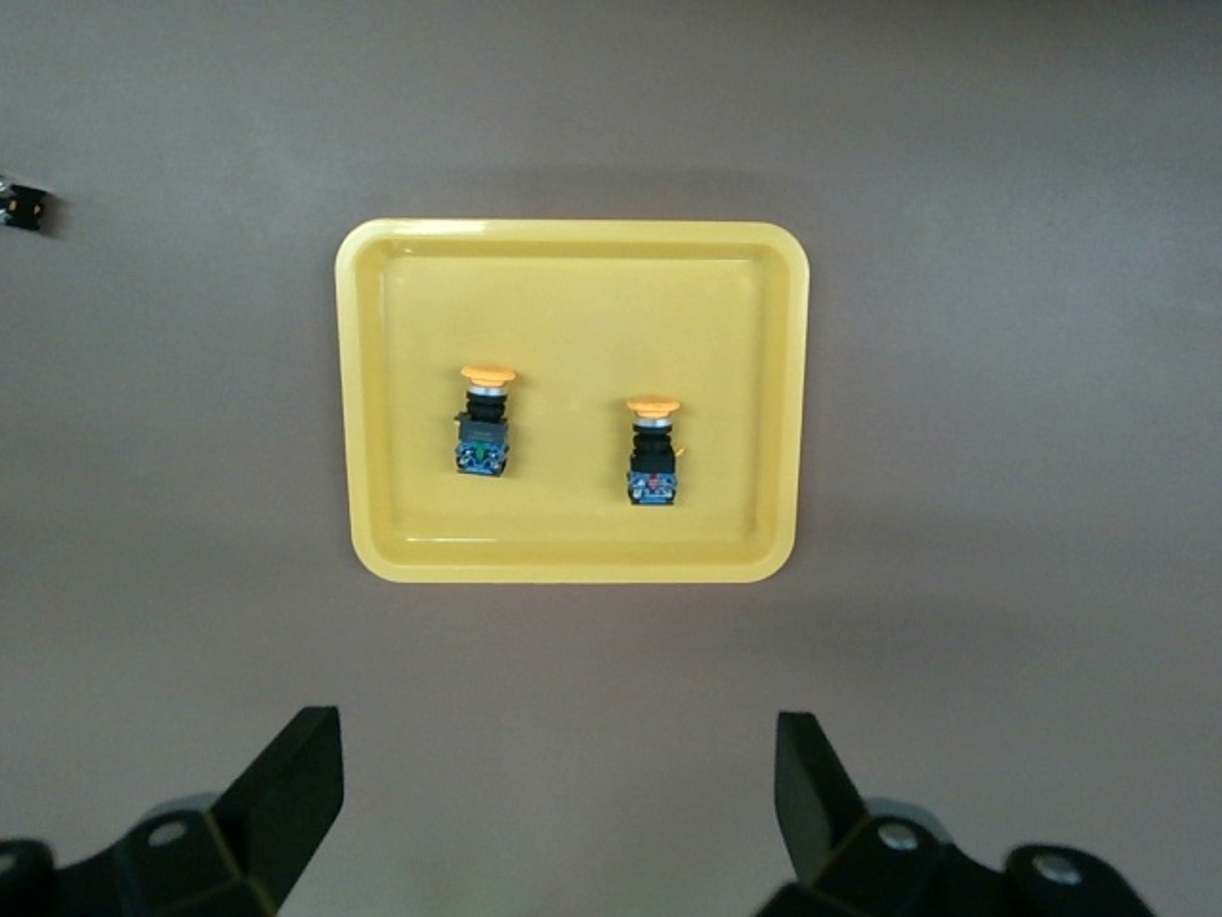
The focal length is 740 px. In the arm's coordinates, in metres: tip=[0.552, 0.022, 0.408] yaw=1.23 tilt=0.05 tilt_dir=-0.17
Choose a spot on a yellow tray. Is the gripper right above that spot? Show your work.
Yellow tray: at (573, 564)
Going straight down, the gripper lands at: (592, 453)
Offset right in the image ≈ -0.015 m
Offset up in the image ≈ -0.083 m
Image right, in the arm's axes = (cos(yaw), sin(yaw)) = (cos(1.23), sin(1.23)) = (0.334, 0.942)
Image up, in the arm's axes = (-sin(yaw), cos(yaw)) = (-0.942, 0.334)
Move = offset right * image right + offset up * image up = -0.015 * (0.334, 0.942) + (-0.083) * (-0.942, 0.334) = (0.073, -0.042) m
Goal = tip + move = (0.552, 0.022) + (0.073, -0.042) = (0.625, -0.020) m
Length of the move = sqrt(0.073^2 + (-0.042)^2) = 0.084 m
Lined up (within 0.02 m)? 0.084 >= 0.02, so no
